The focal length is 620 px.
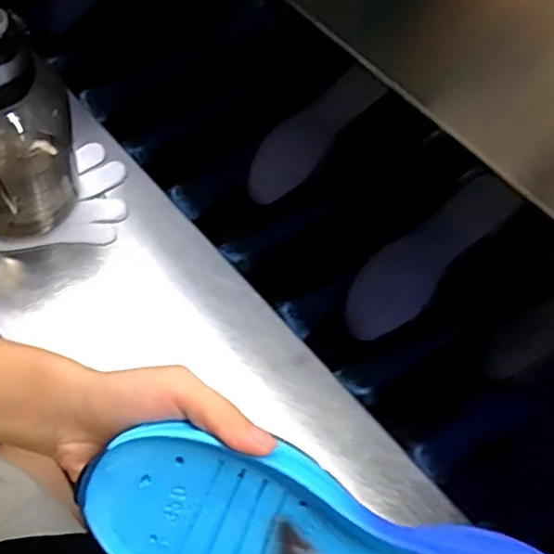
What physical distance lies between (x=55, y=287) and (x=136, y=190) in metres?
0.139

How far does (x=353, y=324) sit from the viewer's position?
699 mm

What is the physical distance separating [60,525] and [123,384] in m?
0.268

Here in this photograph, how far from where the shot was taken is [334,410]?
606 mm

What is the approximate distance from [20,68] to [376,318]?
1.415 ft

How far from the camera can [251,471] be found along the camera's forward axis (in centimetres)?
29.3

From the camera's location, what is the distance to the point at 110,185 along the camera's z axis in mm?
676

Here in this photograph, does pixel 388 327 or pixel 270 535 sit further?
pixel 388 327

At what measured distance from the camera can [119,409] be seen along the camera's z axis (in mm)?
280

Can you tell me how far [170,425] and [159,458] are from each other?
0.058 feet

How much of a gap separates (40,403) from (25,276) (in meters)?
0.389

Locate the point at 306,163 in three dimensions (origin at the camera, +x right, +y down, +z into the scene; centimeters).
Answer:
(2.6, -12.8, 75.7)

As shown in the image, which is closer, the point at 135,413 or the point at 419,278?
the point at 135,413

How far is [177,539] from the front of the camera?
289mm

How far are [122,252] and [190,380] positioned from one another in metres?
0.390

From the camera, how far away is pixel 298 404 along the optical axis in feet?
1.967

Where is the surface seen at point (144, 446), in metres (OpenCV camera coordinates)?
(-0.061, 0.078, 0.275)

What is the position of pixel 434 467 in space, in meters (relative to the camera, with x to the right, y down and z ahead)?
(0.145, 0.188, 0.646)

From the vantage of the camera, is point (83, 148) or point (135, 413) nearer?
point (135, 413)

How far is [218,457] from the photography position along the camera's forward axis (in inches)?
11.40

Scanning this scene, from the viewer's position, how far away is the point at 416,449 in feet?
2.125
